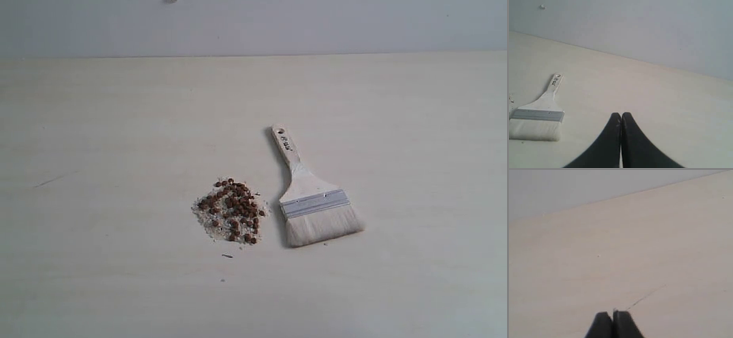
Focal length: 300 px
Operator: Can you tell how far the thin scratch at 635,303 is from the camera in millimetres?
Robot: I'd say 395 millimeters.
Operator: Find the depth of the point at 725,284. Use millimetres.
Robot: Depth: 391 millimeters.
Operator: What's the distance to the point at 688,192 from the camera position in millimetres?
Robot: The camera is 628 millimeters from the point at 688,192.
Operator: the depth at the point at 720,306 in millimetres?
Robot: Depth: 363 millimeters.
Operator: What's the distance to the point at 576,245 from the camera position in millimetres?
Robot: Approximately 553 millimeters.
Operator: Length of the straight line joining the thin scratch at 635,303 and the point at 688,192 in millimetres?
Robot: About 325 millimeters.
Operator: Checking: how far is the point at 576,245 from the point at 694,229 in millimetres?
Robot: About 212 millimeters apart.
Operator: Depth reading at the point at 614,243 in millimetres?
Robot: 528 millimeters.
